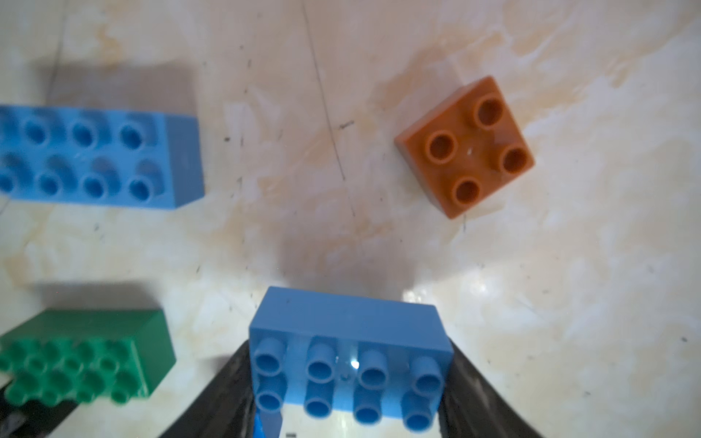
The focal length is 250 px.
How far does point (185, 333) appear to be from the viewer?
12.7 cm

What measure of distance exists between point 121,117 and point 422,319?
4.77 inches

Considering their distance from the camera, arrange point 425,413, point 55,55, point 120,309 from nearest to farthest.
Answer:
point 425,413, point 55,55, point 120,309

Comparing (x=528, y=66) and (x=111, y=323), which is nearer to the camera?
(x=528, y=66)

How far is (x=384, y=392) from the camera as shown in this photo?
0.08 meters

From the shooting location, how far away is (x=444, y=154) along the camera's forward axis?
80 mm

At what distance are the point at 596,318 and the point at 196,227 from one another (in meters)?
0.19

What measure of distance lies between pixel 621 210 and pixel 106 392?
23.7cm

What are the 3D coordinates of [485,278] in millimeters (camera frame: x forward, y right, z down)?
(114, 66, 29)

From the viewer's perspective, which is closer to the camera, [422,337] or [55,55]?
[422,337]

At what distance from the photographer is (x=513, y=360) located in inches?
4.88

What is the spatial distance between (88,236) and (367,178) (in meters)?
0.13

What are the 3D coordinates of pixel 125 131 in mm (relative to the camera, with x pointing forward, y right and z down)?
(83, -73, -25)

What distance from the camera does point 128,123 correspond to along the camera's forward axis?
0.08 meters

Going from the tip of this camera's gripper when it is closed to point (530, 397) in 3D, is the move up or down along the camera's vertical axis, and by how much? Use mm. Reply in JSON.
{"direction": "down", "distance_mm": 41}

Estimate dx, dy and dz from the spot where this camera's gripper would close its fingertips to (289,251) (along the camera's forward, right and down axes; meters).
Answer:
(0.019, -0.025, -0.033)

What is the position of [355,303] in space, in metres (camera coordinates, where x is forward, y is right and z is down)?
(0.088, 0.005, 0.031)

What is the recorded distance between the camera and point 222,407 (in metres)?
0.07

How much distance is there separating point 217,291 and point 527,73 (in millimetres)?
159

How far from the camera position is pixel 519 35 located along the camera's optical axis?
0.293 feet

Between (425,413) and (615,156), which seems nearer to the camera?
(425,413)

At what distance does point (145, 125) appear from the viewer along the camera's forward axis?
0.269 ft

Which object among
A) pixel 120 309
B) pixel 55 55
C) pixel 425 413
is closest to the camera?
pixel 425 413

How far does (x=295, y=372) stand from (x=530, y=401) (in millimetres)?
134

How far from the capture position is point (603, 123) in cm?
9.5

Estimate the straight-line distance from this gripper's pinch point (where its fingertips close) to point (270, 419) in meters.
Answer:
0.07

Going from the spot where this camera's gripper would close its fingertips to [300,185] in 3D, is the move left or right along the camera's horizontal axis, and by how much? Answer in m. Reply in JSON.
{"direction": "left", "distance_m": 0.019}
